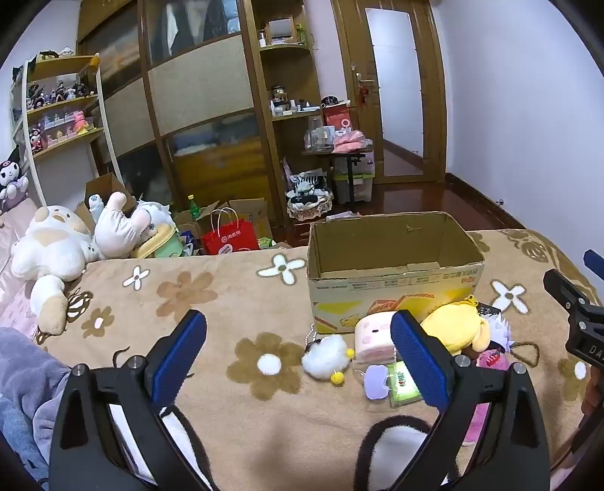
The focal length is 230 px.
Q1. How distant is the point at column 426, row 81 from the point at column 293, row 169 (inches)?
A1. Straight line: 57.3in.

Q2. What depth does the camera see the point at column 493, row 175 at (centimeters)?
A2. The depth is 121.9cm.

